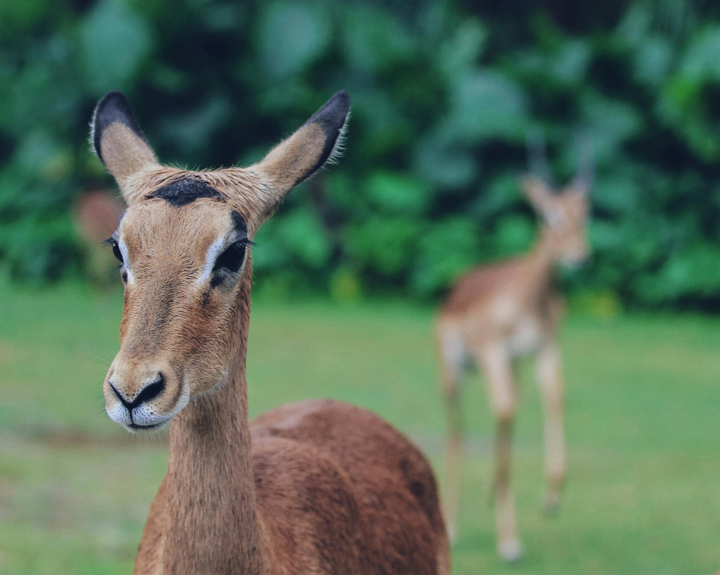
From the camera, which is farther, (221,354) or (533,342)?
(533,342)

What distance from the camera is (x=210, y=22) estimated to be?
15438 millimetres

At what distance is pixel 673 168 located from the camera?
14.3 meters

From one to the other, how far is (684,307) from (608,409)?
4.89 meters

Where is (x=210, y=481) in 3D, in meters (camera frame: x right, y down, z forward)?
(-0.38, 0.49, 2.47)

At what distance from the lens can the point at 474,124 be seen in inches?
566

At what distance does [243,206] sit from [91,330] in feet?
29.4

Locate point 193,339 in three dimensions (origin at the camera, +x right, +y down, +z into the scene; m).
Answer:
(-0.40, 0.12, 2.33)

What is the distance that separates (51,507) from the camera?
605 cm

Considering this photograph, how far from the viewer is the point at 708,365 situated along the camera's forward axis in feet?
35.6

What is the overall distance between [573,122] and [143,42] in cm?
666

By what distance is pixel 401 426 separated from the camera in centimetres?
836

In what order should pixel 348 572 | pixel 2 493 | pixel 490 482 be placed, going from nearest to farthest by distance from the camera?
pixel 348 572 < pixel 2 493 < pixel 490 482

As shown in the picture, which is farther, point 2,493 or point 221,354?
point 2,493

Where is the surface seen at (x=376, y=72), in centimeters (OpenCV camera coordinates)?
(26, -333, 1518)

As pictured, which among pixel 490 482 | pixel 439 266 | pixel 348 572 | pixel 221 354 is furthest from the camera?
pixel 439 266

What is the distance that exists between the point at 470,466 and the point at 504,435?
1705 millimetres

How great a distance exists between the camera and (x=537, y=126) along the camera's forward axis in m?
14.5

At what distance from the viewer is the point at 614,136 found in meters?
14.3

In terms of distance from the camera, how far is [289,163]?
2707mm

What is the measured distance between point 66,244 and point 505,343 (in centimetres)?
969

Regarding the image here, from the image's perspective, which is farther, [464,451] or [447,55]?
[447,55]

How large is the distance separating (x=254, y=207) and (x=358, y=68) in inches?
522
